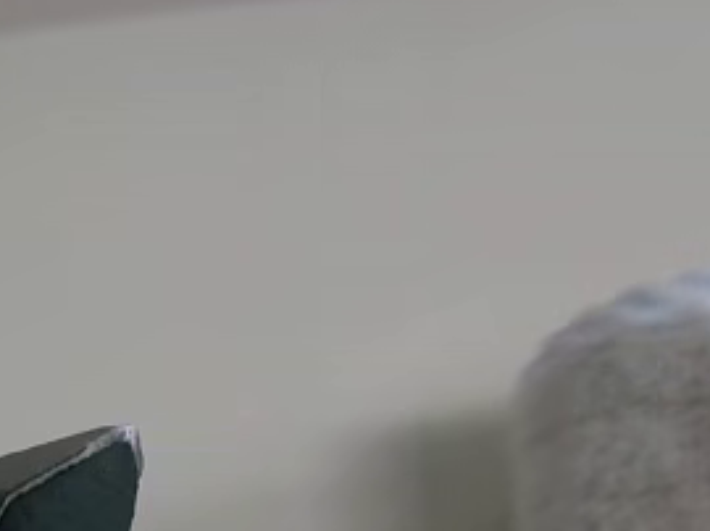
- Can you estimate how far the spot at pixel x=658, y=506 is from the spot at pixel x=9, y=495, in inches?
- 4.1 in
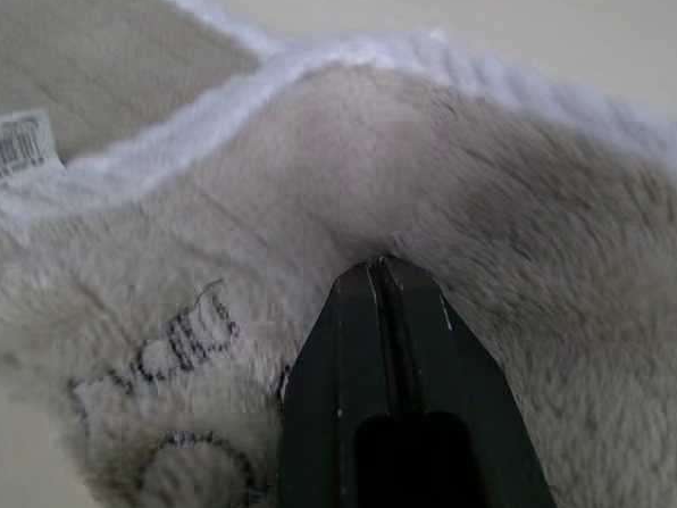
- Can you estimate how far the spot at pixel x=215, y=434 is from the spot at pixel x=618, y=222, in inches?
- 2.9 in
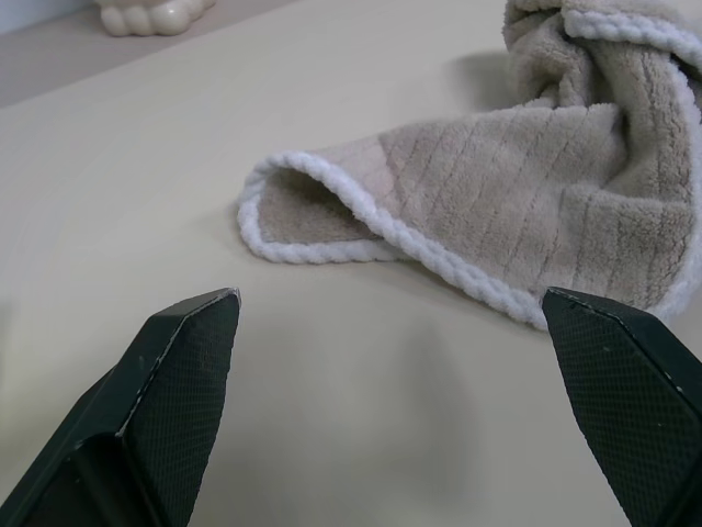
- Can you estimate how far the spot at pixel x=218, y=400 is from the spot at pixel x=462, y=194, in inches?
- 4.8 in
